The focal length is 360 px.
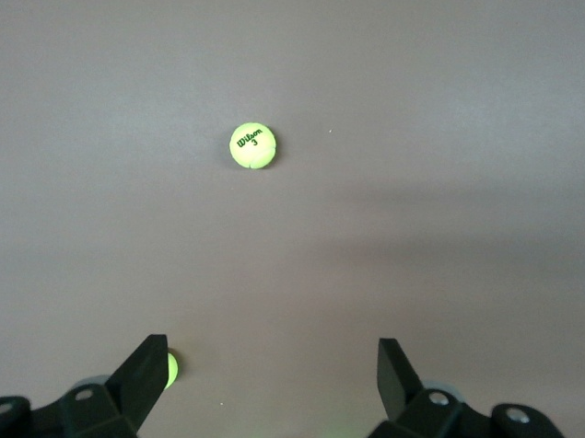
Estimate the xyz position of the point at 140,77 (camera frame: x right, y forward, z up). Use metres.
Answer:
(-0.238, 0.560, 0.222)

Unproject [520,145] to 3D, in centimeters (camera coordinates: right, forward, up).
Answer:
(36.9, 57.0, 11.8)

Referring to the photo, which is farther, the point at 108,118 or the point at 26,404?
the point at 108,118

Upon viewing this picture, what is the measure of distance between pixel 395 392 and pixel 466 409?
2.5cm

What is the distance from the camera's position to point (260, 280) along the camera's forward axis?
617 millimetres

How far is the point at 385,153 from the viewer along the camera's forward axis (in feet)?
1.89

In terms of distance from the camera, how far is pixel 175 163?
584mm

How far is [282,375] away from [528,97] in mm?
626

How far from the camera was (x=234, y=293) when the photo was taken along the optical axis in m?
0.62

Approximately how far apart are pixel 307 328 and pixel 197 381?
0.751 ft

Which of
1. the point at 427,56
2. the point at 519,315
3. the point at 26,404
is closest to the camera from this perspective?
the point at 26,404

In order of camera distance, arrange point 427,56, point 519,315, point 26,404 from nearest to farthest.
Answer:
point 26,404, point 427,56, point 519,315

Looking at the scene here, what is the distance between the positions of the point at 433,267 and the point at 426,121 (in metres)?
0.24

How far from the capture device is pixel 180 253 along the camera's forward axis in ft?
2.00

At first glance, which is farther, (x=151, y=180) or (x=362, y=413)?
(x=362, y=413)

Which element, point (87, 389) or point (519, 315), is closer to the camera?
point (87, 389)

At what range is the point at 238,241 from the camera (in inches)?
23.84

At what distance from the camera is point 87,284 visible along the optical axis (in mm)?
623

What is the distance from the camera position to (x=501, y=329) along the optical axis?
0.63m

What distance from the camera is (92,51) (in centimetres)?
55.4

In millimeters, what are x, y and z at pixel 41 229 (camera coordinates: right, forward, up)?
(-427, 607, -18)

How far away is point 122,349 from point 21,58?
1.662 feet

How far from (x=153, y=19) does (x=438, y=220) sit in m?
0.55
